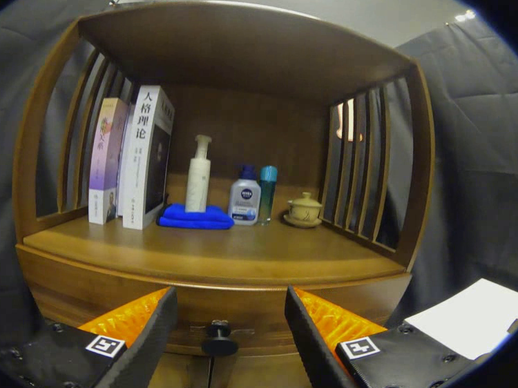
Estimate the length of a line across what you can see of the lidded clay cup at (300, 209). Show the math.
Real span: about 7.7 cm
Opposite edges: (288, 208), (321, 211)
Apparent span = sqrt((321 - 288)^2 + (211 - 208)^2) = 33 px
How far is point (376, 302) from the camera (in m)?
0.233
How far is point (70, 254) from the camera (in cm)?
20.1
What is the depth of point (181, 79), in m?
0.471
